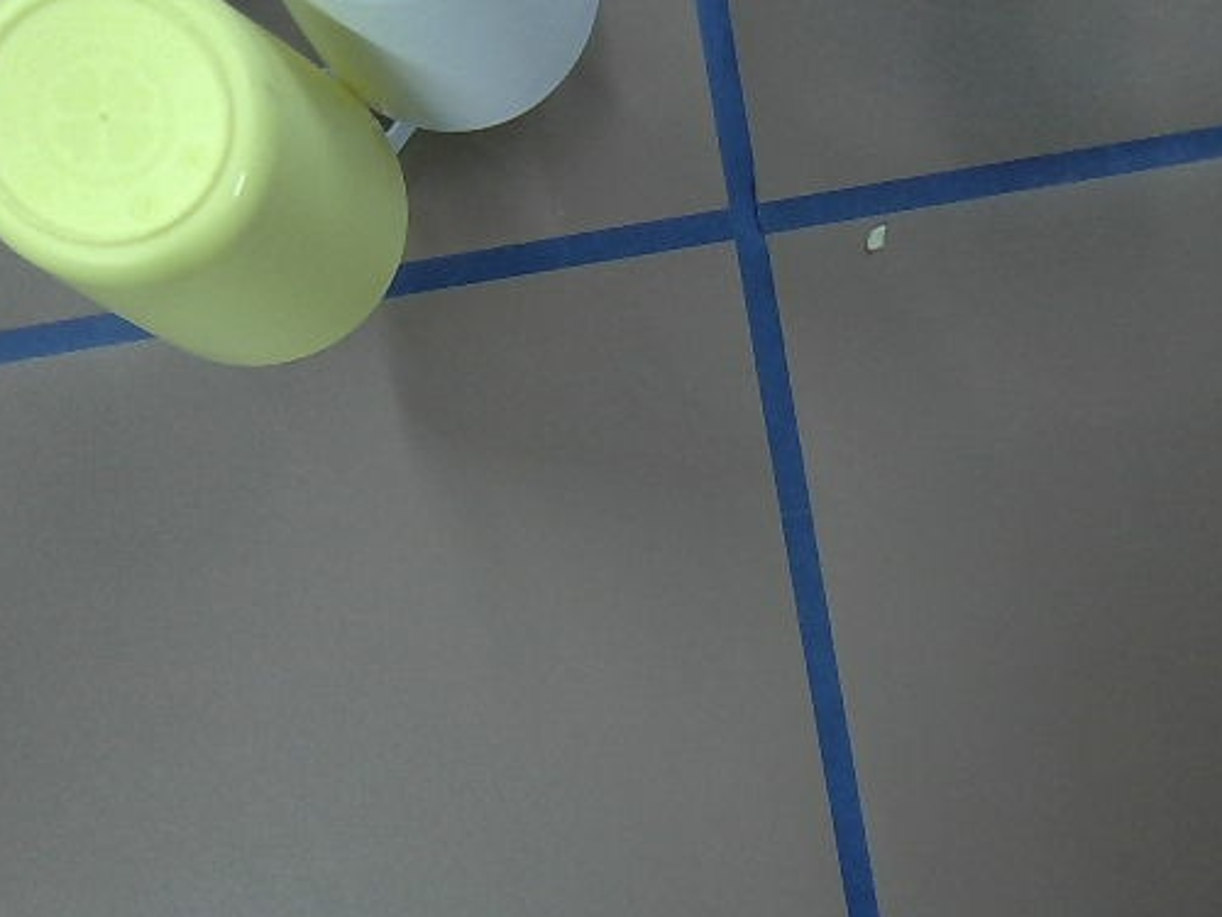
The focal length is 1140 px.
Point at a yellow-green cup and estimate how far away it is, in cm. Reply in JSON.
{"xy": [169, 160], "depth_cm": 19.8}
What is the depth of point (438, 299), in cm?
35.7
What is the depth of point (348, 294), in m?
0.26
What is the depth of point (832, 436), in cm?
36.2
